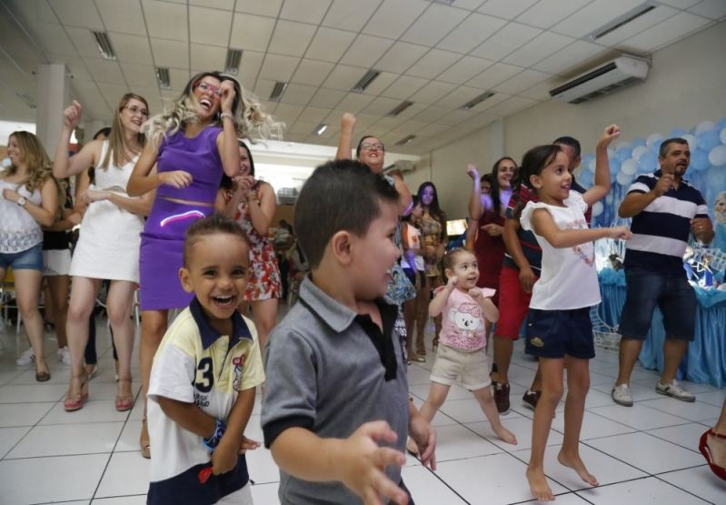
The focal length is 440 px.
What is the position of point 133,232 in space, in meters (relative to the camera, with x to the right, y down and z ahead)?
(-1.18, -0.10, 2.27)

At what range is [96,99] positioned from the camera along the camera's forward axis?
7.52 m

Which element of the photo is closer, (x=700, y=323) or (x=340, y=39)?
(x=700, y=323)

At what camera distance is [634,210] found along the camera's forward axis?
2789 mm

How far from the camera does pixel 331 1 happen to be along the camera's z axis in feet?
15.0

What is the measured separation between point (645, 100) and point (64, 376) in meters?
6.76

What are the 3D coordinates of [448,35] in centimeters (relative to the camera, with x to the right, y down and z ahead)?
(102, -258, 527)

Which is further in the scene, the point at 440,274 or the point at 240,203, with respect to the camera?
the point at 440,274

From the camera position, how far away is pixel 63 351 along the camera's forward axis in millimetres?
3459

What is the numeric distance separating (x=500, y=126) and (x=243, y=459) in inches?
322

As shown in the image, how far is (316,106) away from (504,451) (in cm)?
692

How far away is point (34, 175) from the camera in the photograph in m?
2.89

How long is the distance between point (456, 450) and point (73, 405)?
2014 millimetres

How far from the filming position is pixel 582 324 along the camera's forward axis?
171cm

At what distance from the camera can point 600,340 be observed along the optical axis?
14.7 ft

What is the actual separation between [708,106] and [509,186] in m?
3.35

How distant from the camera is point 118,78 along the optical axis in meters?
6.64

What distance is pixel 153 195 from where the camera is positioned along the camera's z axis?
2.15 meters

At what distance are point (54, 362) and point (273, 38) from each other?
4.15 meters

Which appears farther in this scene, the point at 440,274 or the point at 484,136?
the point at 484,136

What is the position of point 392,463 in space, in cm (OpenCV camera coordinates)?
(3, 23, 47)

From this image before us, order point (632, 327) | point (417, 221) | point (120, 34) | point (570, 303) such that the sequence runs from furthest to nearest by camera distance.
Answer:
point (120, 34), point (417, 221), point (632, 327), point (570, 303)

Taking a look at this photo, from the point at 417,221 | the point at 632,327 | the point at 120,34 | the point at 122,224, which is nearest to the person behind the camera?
the point at 122,224
